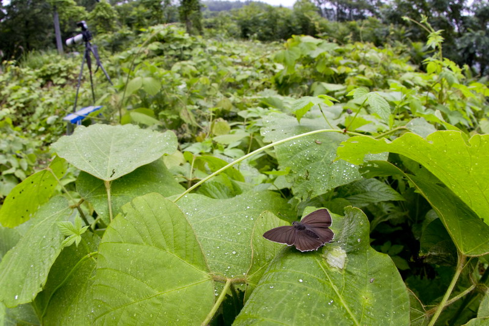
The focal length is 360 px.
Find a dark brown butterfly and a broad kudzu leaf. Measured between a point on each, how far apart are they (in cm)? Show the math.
Dark brown butterfly: at (305, 232), depth ≈ 21.2 cm
Broad kudzu leaf: at (330, 284), depth ≈ 19.6 cm
Gap across the image ≈ 2.8 cm
Depth gap = 21.2 - 19.6 = 1.6 cm
Distance = sqrt(gap across the image^2 + depth gap^2) = sqrt(2.8^2 + 1.6^2) = 3.2 cm
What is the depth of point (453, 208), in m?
0.233
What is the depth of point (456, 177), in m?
0.217
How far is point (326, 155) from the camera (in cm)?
31.4
